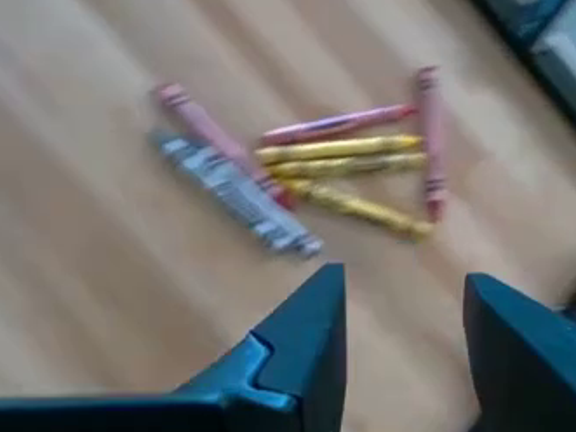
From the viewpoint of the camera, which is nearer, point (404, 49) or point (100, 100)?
point (100, 100)

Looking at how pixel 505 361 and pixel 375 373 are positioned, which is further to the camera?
pixel 375 373

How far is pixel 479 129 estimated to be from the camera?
1.099 ft

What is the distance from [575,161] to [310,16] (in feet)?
0.636

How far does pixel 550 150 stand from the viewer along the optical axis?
345 millimetres

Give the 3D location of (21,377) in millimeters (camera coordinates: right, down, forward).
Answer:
(-117, 71, 271)

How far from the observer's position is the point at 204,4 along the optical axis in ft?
1.010

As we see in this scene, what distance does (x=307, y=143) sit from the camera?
305 millimetres

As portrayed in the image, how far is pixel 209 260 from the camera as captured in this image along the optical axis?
0.293 metres

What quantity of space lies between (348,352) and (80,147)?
17.0 centimetres

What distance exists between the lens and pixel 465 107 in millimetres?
335

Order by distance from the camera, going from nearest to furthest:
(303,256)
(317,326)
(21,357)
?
(317,326)
(21,357)
(303,256)

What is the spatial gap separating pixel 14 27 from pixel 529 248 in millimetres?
305

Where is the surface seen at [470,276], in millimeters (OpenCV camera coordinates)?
(37, 12, 112)

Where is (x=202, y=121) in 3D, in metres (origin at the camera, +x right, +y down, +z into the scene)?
(-0.042, -0.049, 0.295)

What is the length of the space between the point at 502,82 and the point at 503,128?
1.18 inches

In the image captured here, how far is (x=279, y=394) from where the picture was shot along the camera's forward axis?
0.062 metres

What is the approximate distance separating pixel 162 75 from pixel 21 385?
6.28 inches

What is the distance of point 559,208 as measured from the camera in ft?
1.119

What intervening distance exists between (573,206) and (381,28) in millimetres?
167

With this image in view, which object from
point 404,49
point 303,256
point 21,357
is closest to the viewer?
point 21,357

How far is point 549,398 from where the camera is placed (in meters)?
0.067

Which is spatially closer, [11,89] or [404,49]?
[11,89]
